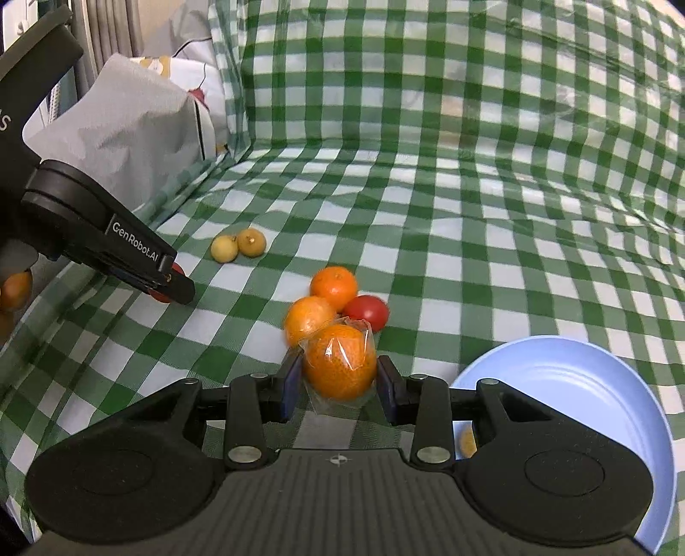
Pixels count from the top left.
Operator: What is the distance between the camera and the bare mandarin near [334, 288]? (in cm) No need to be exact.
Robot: 24 cm
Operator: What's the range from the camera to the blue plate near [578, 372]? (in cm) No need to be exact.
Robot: 18 cm
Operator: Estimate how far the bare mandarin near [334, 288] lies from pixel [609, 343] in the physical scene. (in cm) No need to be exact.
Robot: 25 cm
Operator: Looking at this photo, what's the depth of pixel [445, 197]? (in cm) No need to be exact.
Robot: 37 cm
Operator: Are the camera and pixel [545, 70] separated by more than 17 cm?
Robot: yep
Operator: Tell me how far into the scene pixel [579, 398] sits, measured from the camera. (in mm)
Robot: 170 mm
